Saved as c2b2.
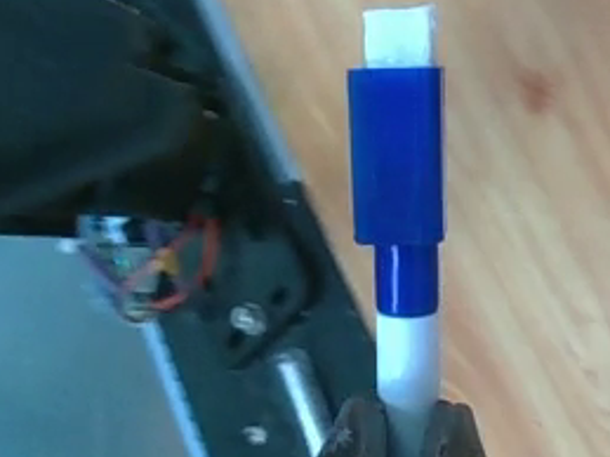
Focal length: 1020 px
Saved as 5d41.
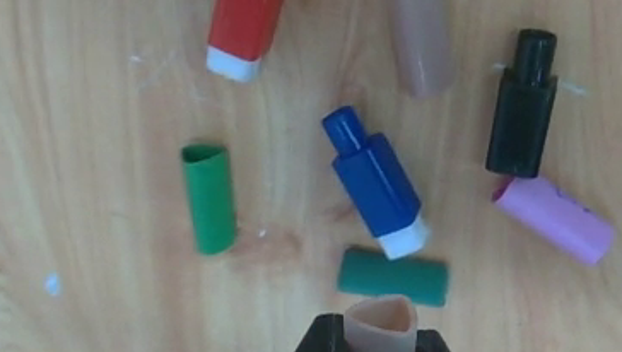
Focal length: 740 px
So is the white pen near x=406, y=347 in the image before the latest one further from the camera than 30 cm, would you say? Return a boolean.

false

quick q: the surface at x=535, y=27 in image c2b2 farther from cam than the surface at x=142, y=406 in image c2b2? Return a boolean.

false

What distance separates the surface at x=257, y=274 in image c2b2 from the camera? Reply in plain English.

Roughly 45.1 cm.

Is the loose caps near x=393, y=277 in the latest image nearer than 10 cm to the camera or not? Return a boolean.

false

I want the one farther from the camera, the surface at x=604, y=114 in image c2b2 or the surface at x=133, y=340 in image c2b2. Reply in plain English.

The surface at x=133, y=340 in image c2b2 is further away.

